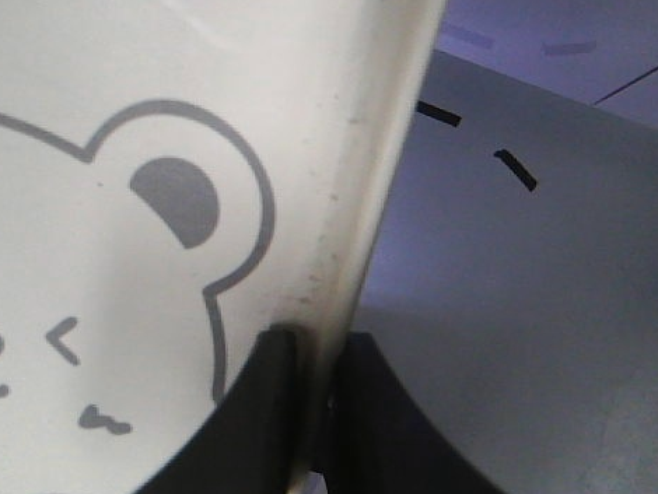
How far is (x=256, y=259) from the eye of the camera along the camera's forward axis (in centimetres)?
11.5

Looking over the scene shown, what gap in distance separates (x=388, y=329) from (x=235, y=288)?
87.9cm

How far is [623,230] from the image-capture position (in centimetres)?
103.9

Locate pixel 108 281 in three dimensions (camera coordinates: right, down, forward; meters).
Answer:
(-0.038, 0.006, 0.120)

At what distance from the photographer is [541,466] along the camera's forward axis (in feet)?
3.42

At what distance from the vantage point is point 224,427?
8.5 centimetres

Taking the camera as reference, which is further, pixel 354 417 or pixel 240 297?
pixel 240 297

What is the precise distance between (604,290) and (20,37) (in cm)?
104.3

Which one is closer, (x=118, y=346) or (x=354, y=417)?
(x=354, y=417)

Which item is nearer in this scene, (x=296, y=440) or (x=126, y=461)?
(x=296, y=440)

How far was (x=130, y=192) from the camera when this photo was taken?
0.374 feet

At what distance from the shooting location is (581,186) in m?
1.03

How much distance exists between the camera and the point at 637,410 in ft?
3.44

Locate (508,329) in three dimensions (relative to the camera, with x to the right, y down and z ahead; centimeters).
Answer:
(26.5, 12.1, 103.7)

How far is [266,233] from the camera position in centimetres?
11.3

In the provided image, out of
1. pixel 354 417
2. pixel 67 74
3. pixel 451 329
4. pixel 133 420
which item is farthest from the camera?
pixel 451 329

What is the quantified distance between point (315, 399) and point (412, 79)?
5.4 centimetres

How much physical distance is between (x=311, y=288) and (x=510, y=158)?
38.17 inches

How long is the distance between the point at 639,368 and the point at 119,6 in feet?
3.56

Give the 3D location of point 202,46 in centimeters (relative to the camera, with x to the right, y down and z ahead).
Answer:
(-2.0, -3.2, 10.7)

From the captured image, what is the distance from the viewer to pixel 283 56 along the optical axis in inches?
4.29

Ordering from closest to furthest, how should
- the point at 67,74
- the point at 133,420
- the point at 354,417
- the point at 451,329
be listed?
1. the point at 354,417
2. the point at 67,74
3. the point at 133,420
4. the point at 451,329
